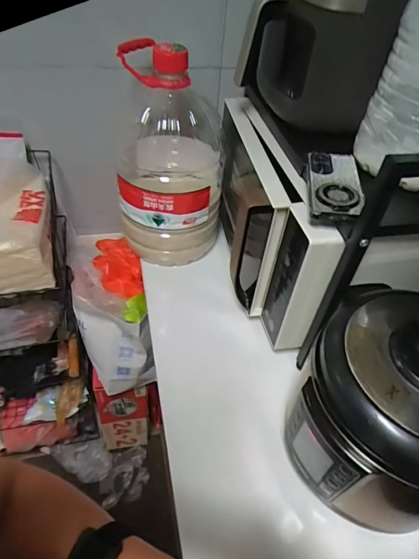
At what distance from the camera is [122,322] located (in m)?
0.898

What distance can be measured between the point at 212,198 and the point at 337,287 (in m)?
0.348

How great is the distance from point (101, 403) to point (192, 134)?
2.518 feet

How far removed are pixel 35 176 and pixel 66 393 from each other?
609 millimetres

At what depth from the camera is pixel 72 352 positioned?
1.105 m

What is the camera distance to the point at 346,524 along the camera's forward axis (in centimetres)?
60.1

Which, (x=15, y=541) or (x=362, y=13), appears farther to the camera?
(x=362, y=13)

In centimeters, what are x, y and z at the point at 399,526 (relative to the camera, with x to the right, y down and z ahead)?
(26.2, 34.0, 54.7)

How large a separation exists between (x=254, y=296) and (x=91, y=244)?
50.9 centimetres

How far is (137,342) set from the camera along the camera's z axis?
94.3 centimetres

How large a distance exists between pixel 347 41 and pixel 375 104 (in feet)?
0.350

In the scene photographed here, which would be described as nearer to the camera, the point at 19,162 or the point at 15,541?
the point at 15,541

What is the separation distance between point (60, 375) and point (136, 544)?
82.3 centimetres

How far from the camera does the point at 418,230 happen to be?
1.854ft

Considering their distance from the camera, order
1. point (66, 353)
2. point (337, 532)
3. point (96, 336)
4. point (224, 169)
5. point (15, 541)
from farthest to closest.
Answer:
point (66, 353)
point (96, 336)
point (224, 169)
point (337, 532)
point (15, 541)

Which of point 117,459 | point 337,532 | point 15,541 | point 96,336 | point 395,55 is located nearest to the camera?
point 15,541

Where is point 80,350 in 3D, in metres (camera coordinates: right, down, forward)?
(-0.347, 0.192, 1.072)

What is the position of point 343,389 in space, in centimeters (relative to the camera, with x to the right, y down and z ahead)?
(16.8, 13.9, 49.9)

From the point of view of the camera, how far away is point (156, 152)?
0.920 metres

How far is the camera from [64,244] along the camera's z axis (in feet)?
3.328

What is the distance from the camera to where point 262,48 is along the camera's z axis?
0.716m

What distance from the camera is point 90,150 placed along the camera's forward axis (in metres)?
0.872

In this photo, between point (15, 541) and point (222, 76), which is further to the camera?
point (222, 76)
